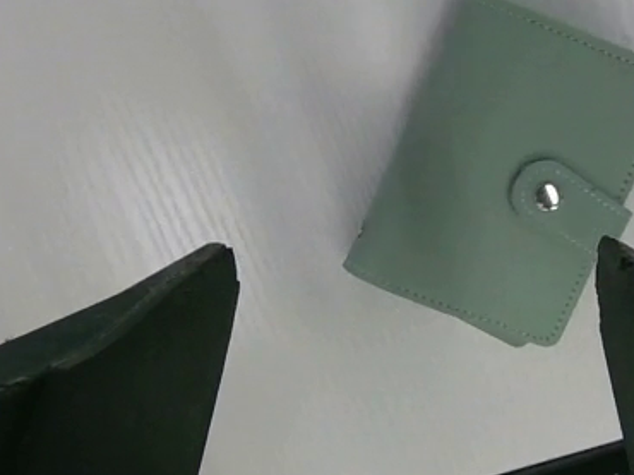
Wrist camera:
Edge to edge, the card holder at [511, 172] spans 81 mm.
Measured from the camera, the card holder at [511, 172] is 222 mm away.
